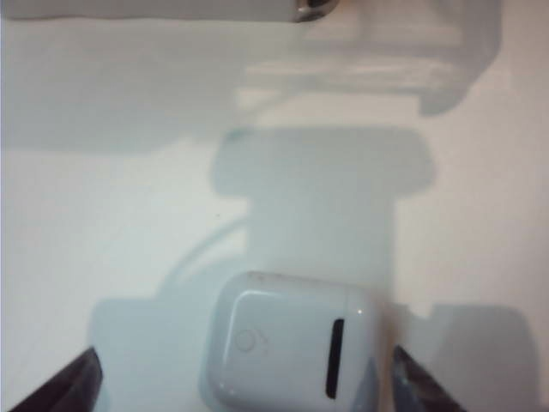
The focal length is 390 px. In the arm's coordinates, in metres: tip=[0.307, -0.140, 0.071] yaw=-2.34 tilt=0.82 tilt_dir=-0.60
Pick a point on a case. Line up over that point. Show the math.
Case: pixel (291, 343)
Where the gripper would land: (261, 357)
Offset right in the picture ≈ 0.009 m
Offset up in the picture ≈ 0.004 m
Picture right, in the arm's axes = (cos(yaw), sin(yaw)) = (cos(-2.34), sin(-2.34)) = (-0.696, -0.718)
Picture up, in the arm's axes = (-sin(yaw), cos(yaw)) = (0.718, -0.696)
Move = offset right × picture right + offset up × picture up = 0.009 × (-0.696, -0.718) + 0.004 × (0.718, -0.696) = (-0.003, -0.009) m
New position = tip + move = (0.307, -0.140) + (-0.003, -0.009) = (0.304, -0.149) m
Length of the move = √((-0.003)² + (-0.009)²) = 0.009 m
Lined up already (within 0.02 m)? 0.009 < 0.02, so yes
